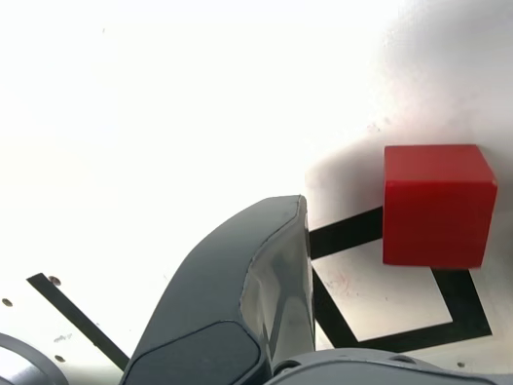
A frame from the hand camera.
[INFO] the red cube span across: 4.0 centimetres
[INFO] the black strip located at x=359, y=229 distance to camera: 20.2 centimetres
